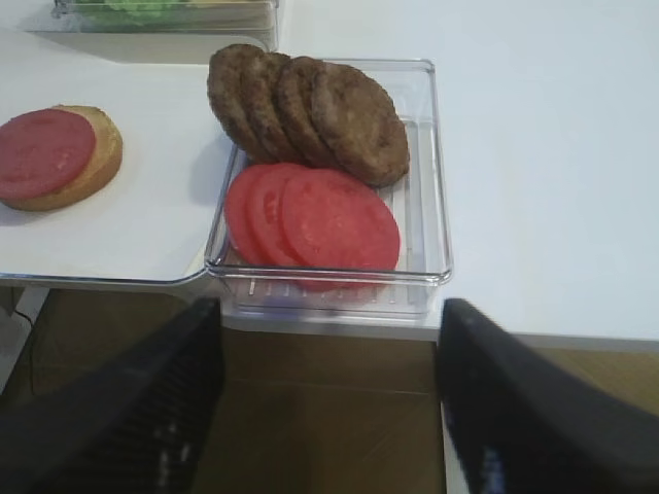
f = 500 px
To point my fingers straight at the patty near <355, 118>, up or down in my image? Up.
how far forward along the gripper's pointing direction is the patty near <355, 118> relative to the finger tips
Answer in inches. 9 in.
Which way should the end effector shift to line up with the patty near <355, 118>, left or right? Right.
